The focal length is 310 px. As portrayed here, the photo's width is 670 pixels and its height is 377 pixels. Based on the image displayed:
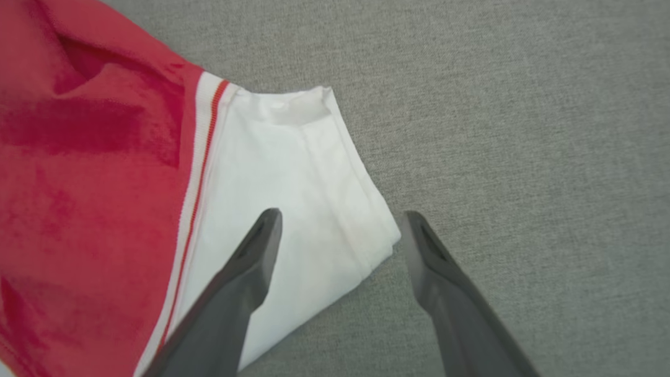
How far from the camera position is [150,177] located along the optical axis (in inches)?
5.79

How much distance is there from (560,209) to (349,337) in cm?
11.3

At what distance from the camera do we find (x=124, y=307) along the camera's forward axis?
136 millimetres

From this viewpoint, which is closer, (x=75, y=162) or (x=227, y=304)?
(x=227, y=304)

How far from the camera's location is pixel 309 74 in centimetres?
15.6

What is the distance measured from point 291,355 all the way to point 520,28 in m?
0.196

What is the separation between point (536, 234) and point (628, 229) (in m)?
0.042

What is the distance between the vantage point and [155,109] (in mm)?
142

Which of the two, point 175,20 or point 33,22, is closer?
point 33,22

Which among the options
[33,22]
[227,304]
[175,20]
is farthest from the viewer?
[175,20]

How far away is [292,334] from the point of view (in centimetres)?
13.8

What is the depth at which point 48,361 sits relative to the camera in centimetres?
13.4

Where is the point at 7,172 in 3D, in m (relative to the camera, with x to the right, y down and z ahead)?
(-0.164, -0.008, 0.142)

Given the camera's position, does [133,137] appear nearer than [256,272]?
No

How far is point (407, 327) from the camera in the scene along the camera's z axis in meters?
0.136

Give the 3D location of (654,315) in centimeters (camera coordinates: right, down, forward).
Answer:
(14.3, 5.7, 13.1)

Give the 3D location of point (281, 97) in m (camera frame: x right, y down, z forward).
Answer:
(-0.026, -0.045, 0.150)

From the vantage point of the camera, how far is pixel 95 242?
141 mm

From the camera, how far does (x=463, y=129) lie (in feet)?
0.481

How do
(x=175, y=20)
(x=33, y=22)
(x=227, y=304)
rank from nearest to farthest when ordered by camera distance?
(x=227, y=304) < (x=33, y=22) < (x=175, y=20)

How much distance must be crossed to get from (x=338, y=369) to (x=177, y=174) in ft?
0.386

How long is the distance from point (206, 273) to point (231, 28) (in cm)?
12.9

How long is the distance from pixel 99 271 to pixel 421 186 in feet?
0.513
